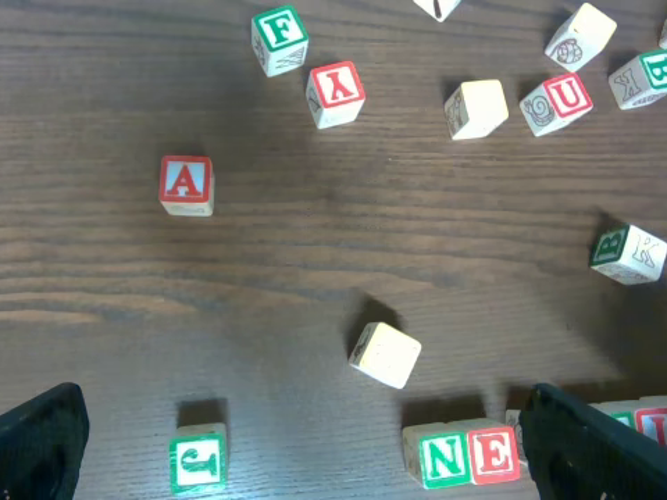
- Measuring sideways from the green-lettered cube at (196, 453), which edge of the frame, right or left, could a ruler reach only in the longest distance?
a) right
b) left
- a
- If this photo were flipped top-to-bottom, would the green-lettered cube at (196, 453) be to the right or left of the block at (388, 349)?
a) right
b) left
- b
